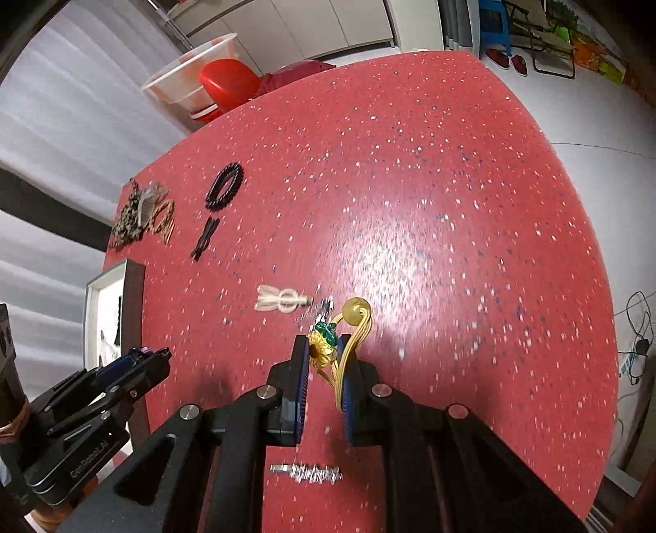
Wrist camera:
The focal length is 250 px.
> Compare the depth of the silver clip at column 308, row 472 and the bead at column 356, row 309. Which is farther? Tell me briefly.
The silver clip is more distant.
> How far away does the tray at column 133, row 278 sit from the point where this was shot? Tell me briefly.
The depth is 289 mm.
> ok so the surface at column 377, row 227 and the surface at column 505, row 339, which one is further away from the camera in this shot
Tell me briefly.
The surface at column 377, row 227 is the farther one.
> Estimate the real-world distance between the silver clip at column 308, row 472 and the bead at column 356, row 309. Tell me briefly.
roughly 153 mm
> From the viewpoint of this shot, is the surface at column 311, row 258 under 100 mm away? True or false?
False
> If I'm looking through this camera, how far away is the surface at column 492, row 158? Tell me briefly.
Depth: 178 mm.
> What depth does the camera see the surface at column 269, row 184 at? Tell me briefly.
That's 257 mm.
